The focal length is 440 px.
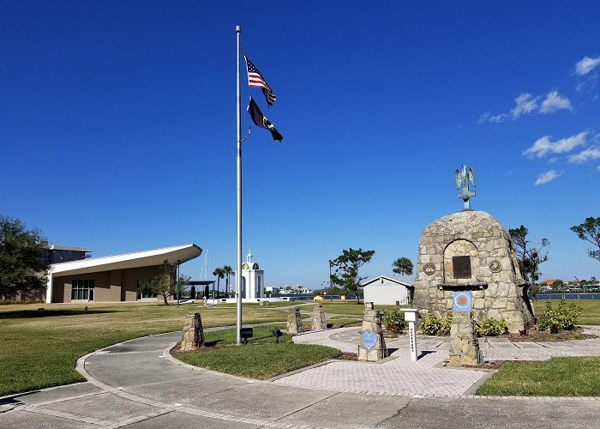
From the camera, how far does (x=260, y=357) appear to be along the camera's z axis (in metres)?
12.4

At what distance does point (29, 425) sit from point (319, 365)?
22.8 ft

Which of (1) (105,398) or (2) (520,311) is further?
(2) (520,311)

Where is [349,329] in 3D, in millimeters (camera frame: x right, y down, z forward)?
(2429, 5681, 21578)

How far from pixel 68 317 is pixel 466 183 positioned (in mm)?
29556

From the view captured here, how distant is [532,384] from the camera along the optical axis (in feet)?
28.4

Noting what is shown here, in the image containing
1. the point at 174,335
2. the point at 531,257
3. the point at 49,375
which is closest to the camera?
the point at 49,375

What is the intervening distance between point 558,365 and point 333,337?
9364mm

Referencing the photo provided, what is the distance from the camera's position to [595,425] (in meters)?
6.29

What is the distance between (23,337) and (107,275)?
175ft

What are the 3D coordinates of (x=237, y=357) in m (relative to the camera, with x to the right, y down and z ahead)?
(-1.78, 4.09, 12.55)

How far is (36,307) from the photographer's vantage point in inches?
1977

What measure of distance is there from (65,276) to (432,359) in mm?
68255

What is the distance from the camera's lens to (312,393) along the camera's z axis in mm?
8680

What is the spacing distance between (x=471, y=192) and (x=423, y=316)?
21.1 ft

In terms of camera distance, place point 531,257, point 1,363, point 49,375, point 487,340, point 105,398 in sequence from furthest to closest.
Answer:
point 531,257 → point 487,340 → point 1,363 → point 49,375 → point 105,398

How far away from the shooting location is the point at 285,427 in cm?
657

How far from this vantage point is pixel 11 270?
34219 mm

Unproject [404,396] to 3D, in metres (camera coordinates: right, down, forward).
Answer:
(1.98, 3.46, 8.32)

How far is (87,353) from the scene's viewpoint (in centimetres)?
1483

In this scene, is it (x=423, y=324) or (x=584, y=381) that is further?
(x=423, y=324)

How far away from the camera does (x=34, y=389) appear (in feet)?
30.4
